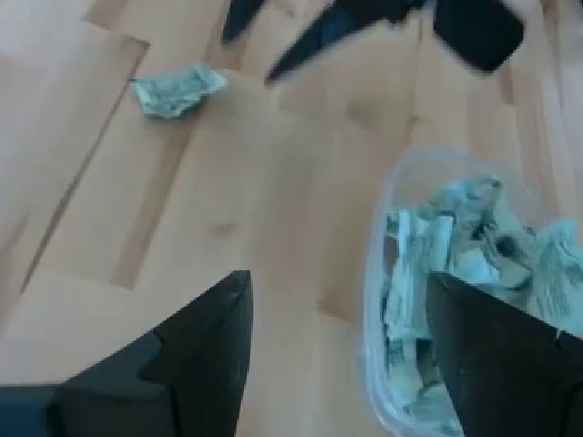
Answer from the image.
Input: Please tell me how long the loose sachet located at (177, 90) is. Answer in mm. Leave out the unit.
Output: 52
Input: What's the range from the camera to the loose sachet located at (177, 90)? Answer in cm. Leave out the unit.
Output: 27.1
